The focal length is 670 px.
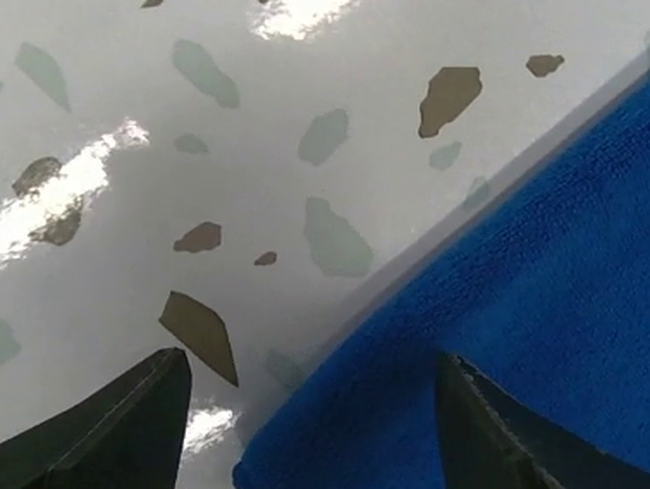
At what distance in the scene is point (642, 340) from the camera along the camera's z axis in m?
0.17

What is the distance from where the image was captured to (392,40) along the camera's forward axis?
0.484ft

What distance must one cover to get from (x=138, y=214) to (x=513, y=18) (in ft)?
0.31

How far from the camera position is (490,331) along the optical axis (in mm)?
161

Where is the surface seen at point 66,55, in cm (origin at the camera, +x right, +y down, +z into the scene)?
(-5.4, -3.9, 14.1)

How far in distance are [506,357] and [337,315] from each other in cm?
4.3

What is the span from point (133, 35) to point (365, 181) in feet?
0.19

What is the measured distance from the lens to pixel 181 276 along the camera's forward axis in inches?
6.07

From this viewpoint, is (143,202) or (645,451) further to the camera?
(645,451)

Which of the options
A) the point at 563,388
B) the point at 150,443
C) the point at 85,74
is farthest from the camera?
the point at 563,388

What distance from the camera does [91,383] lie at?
0.516 feet

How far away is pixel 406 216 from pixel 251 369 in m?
0.05

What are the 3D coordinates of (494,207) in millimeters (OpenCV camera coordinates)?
(40, -9, 158)

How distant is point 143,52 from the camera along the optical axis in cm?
14.3

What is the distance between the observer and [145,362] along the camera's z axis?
133 millimetres

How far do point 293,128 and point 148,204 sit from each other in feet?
0.12

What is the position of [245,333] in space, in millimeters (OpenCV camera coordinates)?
(-19, 21, 159)

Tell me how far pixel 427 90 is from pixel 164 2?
60mm

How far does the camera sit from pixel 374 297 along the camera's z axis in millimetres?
160

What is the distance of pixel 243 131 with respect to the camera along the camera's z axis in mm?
148

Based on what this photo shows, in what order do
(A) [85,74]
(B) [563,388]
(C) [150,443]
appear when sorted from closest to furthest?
(C) [150,443] < (A) [85,74] < (B) [563,388]

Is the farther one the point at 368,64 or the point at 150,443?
the point at 368,64
